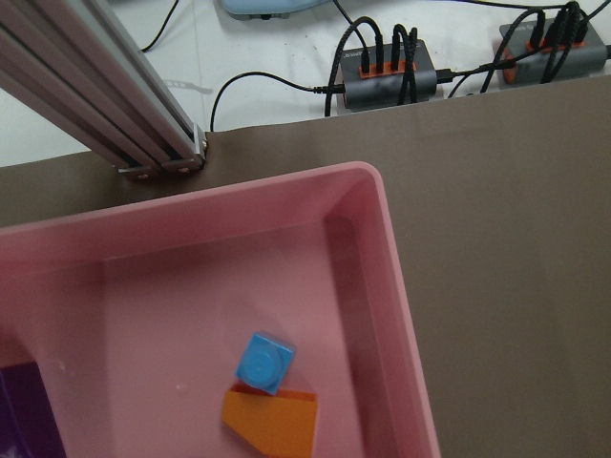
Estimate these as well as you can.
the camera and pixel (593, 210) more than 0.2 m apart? yes
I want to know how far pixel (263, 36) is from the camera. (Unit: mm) 509 mm.
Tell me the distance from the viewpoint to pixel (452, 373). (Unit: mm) Estimated at 328 mm.
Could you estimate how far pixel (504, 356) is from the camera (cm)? I'd say 32.9 cm.
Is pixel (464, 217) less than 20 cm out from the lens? no
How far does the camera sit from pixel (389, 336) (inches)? It's about 11.6 in away.
